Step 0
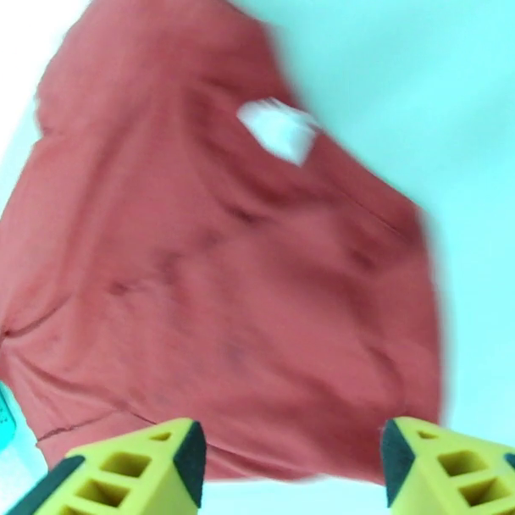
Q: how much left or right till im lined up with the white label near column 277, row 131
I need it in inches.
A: Left: 0.6 inches.
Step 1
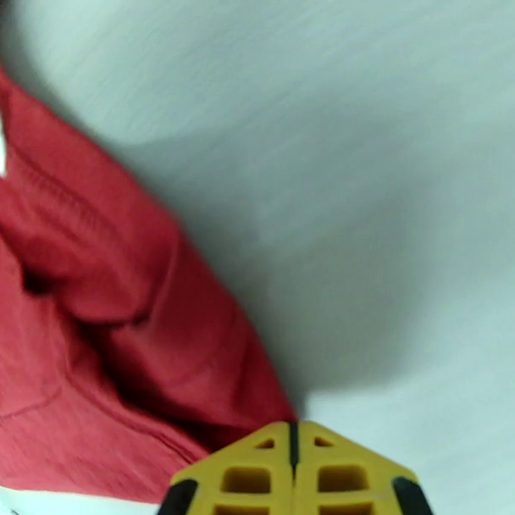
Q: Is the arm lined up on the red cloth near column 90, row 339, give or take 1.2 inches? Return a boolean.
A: False
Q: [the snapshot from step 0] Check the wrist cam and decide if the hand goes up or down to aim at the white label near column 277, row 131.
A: Up.
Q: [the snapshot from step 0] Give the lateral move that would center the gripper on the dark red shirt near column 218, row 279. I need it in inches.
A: Left: 2.0 inches.
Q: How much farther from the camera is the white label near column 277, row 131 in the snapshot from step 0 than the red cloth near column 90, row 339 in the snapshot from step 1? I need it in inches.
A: 3.5 inches.
